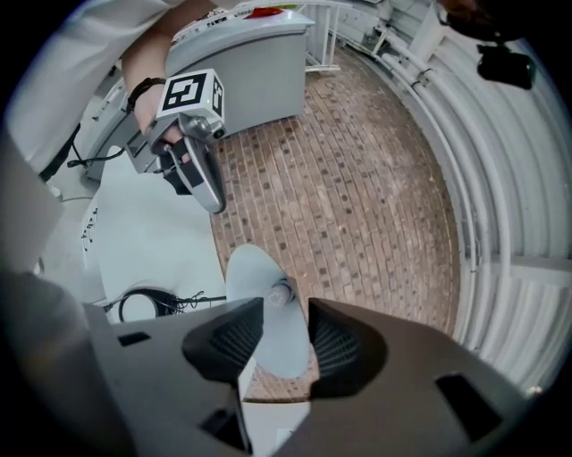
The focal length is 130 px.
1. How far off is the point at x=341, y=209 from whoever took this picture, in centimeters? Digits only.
72.5
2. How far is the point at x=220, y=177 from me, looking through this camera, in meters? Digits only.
0.197
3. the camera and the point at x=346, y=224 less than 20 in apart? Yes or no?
no
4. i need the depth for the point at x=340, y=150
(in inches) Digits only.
28.9
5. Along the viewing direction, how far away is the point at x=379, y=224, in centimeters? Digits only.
70.3
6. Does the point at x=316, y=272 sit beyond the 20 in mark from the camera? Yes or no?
yes
